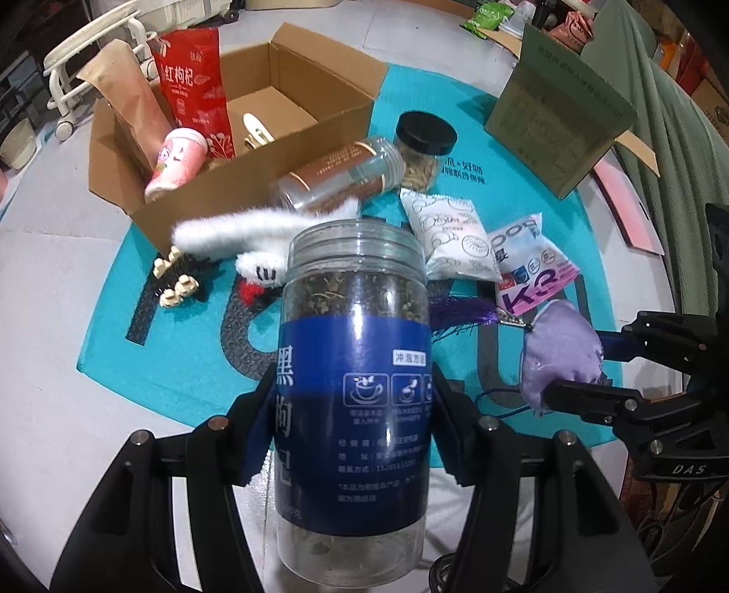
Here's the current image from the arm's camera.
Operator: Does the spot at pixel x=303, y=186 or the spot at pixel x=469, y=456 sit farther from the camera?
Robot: The spot at pixel x=303, y=186.
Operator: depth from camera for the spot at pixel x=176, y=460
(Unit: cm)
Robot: 6.0 centimeters.
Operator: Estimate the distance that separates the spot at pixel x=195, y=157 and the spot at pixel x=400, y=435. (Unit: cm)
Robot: 29.6 centimeters.
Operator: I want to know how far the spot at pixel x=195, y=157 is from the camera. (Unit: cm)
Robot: 22.4 centimeters.
